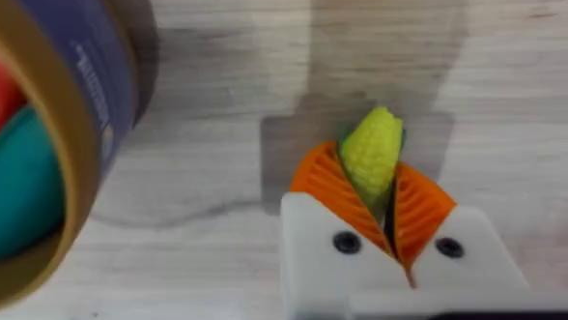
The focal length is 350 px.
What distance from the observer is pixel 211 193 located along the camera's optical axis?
214mm

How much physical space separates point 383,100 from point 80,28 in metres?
0.15

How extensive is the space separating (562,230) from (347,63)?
18.3 cm

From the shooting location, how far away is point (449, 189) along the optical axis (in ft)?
0.72

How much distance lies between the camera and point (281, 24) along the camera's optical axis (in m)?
0.18

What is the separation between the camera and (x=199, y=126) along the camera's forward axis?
0.644ft

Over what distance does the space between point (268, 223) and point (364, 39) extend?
12.2 cm

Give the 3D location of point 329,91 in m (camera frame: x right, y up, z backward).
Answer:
(0.025, 0.037, -0.192)

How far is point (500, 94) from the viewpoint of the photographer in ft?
0.64

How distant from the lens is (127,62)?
5.89 inches

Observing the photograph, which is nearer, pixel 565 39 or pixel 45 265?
pixel 45 265

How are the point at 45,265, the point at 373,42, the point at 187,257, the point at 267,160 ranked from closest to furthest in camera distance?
the point at 45,265, the point at 373,42, the point at 267,160, the point at 187,257

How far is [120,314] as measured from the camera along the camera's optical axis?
0.25m

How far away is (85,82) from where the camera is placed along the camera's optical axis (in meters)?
0.11

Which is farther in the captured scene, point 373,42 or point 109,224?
point 109,224

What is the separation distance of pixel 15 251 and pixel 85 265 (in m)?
0.12

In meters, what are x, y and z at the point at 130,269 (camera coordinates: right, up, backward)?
(-0.104, -0.074, -0.233)

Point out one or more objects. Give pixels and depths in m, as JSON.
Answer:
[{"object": "vegetable", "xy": [373, 150], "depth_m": 0.178}]
